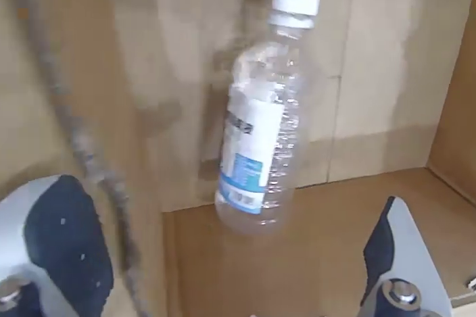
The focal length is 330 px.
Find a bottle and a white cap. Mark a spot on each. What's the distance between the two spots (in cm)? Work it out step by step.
Bottle: pixel (271, 76), depth ~ 21.8 cm
White cap: pixel (295, 9), depth ~ 19.9 cm
Gap across the image ~ 3.8 cm
Depth gap = 21.8 - 19.9 = 1.9 cm
Total distance = sqrt(gap across the image**2 + depth gap**2) = sqrt(3.8**2 + 1.9**2) = 4.2 cm
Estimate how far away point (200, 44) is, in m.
0.246
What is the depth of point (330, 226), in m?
0.284
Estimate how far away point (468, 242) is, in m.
0.257
